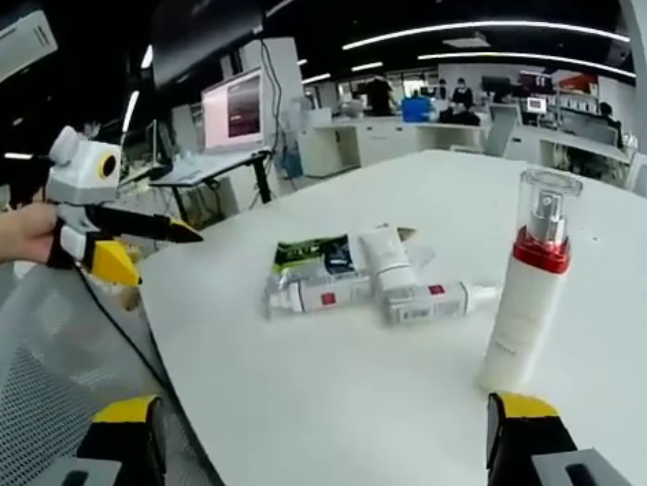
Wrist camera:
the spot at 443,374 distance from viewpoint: 0.214 meters
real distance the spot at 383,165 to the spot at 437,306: 0.770 meters
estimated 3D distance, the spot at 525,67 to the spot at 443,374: 6.721 meters
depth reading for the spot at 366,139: 3.020 meters
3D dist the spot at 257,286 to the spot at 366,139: 2.941 meters
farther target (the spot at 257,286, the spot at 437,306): The spot at 257,286
